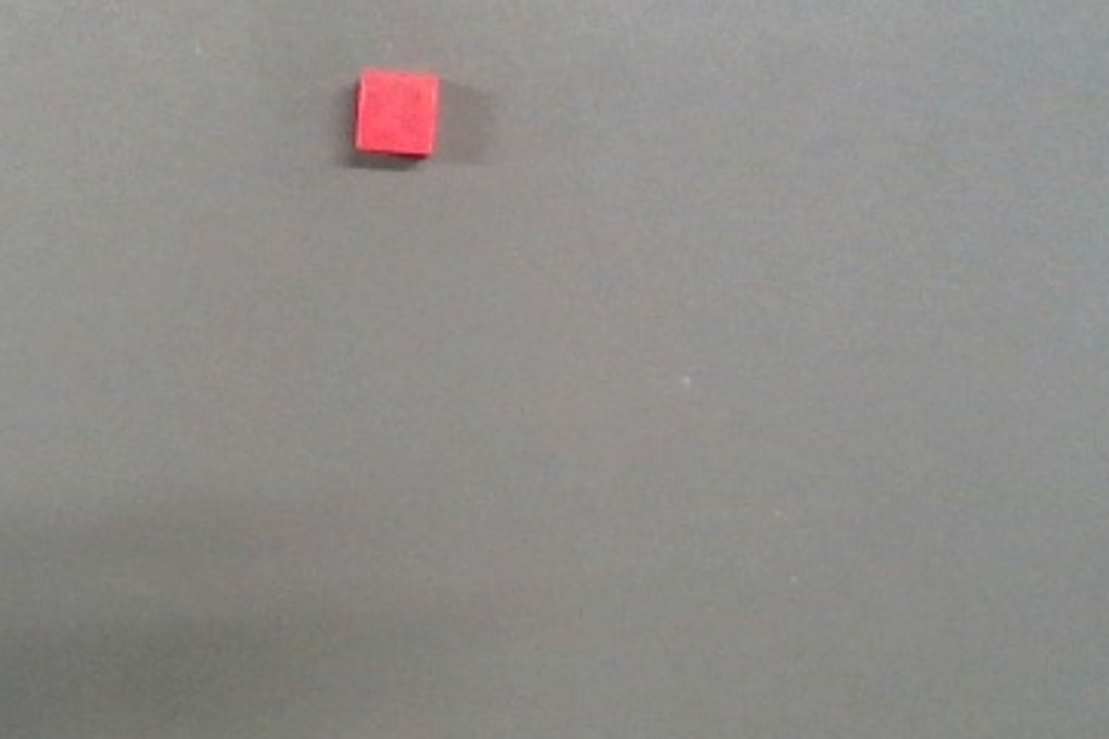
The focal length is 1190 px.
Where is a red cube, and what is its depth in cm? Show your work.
Pixel: (399, 102)
Edge pixels: (394, 153), (400, 71)
Size in the image = √((400 − 394)² + (153 − 71)²) = 82 px
Real size ≈ 3.8 cm
Depth = focal length × real size / size in the image = 1190 × 3.8 / 82 = 55.1 cm
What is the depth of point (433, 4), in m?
0.57
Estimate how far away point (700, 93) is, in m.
0.57
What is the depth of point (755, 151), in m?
0.58
